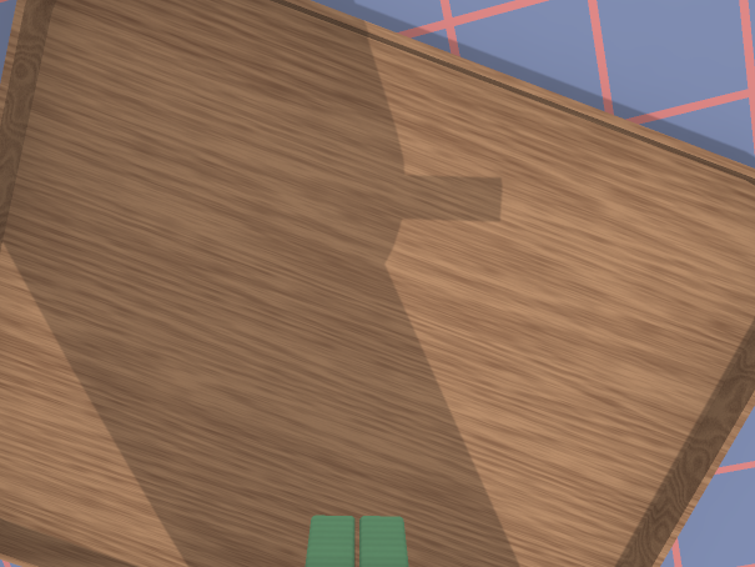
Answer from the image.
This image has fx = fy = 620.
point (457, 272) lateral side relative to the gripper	right
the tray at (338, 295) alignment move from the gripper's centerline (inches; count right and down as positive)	-0.3, -1.4
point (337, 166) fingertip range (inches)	4.2
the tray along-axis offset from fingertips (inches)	2.9
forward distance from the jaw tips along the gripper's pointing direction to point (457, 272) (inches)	2.8
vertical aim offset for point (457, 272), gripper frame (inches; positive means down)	-1.7
